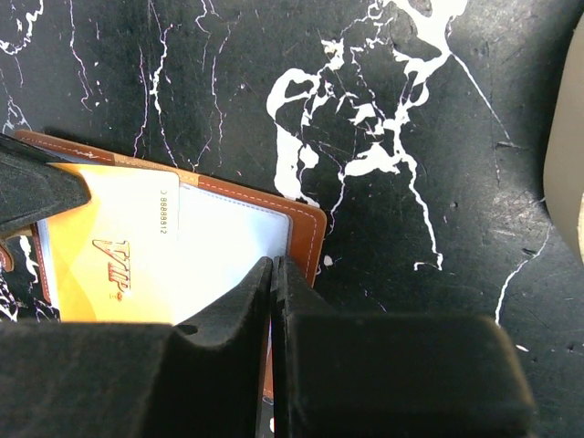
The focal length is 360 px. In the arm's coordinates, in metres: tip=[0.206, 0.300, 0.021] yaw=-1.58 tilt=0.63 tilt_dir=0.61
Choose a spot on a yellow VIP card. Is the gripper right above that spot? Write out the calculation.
Yellow VIP card: at (112, 244)
Where the gripper would land: (274, 261)
Error right in the image ≈ -0.075 m
Error up in the image ≈ 0.000 m
Image right, in the arm's axes = (cos(yaw), sin(yaw)) = (cos(-1.58), sin(-1.58)) = (-0.009, -1.000)
Image up, in the arm's axes = (-sin(yaw), cos(yaw)) = (1.000, -0.009)
Move = error right × image right + error up × image up = -0.075 × (-0.009, -1.000) + 0.000 × (1.000, -0.009) = (0.001, 0.075) m
Target = tip + move = (0.206, 0.300) + (0.001, 0.075) = (0.207, 0.375) m
Distance to move = √(0.001² + 0.075²) = 0.075 m
Lined up (within 0.02 m)? 0.075 ≥ 0.02, so no
